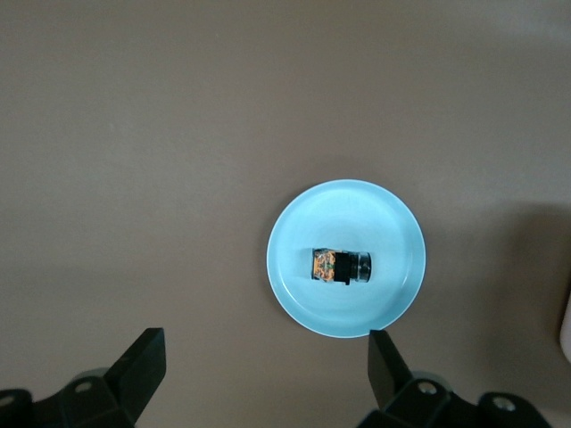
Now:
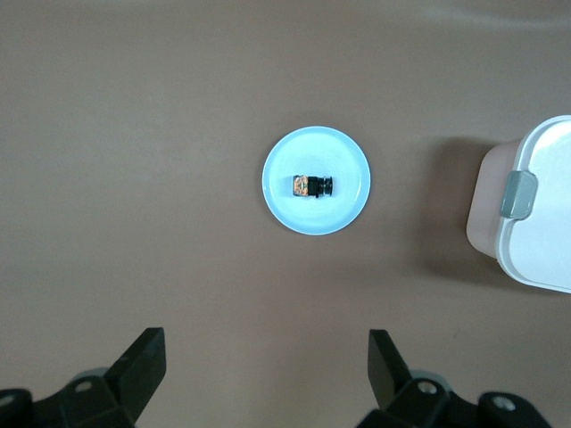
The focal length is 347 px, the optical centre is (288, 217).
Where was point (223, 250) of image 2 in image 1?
[204, 349]
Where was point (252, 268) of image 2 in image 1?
[244, 379]
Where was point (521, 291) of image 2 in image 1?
out of view
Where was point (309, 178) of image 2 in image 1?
[336, 256]
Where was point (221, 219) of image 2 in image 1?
[204, 305]
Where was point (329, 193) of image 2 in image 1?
[366, 278]
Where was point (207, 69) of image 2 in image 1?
[196, 89]
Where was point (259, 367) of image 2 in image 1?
out of view
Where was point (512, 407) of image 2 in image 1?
on the gripper
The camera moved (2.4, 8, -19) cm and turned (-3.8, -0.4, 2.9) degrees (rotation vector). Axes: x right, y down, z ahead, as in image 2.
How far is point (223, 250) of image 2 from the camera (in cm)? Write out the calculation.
Match in image 1: (204, 349)
Lens distortion: small
Without the rotation = (204, 349) rotated by (3.8, 0.4, -2.9) degrees = (214, 327)
Parallax in y = 327 - 250 = 77 px
Pixels from centre = 327 - 217 = 110 px
Depth = (focal length · move down - pixels from centre · move ahead) / parallax = (347 · 8 - 110 · (-19)) / 77 = (2776 - (-2090)) / 77 = 4866 / 77 = 63.2 cm
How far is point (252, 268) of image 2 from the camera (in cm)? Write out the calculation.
Match in image 1: (244, 379)
Lens distortion: small
Without the rotation = (244, 379) rotated by (3.8, 0.4, -2.9) degrees = (255, 354)
Parallax in y = 354 - 268 = 86 px
Pixels from centre = 354 - 217 = 137 px
Depth = (focal length · move down - pixels from centre · move ahead) / parallax = (347 · 8 - 137 · (-19)) / 86 = (2776 - (-2603)) / 86 = 5379 / 86 = 62.5 cm
